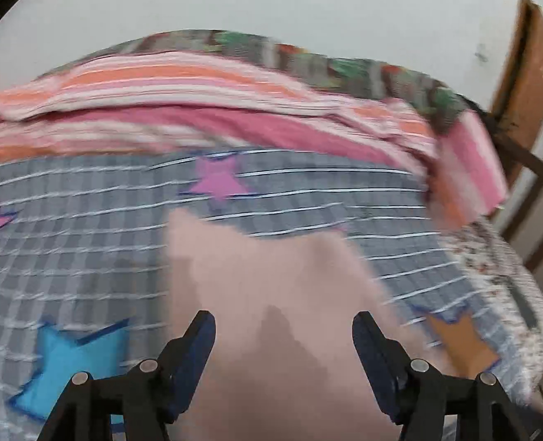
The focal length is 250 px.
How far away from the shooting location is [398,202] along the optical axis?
1.536ft

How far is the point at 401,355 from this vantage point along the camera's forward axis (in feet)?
0.236

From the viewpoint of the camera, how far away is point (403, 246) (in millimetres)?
381

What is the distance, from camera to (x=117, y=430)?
110 mm

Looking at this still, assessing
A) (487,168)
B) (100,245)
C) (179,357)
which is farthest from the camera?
(487,168)

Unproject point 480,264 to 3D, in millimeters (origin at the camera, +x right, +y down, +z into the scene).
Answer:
(431, 76, 388)

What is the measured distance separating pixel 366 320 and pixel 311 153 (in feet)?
1.228

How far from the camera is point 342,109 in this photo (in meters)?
0.463

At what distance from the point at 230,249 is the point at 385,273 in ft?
0.661

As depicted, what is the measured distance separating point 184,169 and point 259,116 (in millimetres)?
156

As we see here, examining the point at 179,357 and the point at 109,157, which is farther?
the point at 109,157

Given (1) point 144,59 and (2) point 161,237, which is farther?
(1) point 144,59

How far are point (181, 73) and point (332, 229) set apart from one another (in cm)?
36.7

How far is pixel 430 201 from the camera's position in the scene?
0.524 metres

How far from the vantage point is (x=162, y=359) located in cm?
7.2

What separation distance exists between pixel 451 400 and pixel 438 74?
967mm

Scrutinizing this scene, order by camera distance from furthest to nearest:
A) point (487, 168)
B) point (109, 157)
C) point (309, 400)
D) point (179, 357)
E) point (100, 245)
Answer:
point (487, 168) > point (109, 157) > point (100, 245) > point (309, 400) > point (179, 357)

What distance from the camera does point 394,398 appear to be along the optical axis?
0.057 meters

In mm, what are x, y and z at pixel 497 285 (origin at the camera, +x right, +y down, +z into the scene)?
(430, 108, 328)

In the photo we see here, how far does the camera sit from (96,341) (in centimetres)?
16.7

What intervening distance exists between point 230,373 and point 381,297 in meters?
0.189

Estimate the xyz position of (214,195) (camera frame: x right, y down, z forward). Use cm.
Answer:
(-8.6, -3.8, 37.5)

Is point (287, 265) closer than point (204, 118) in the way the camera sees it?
Yes
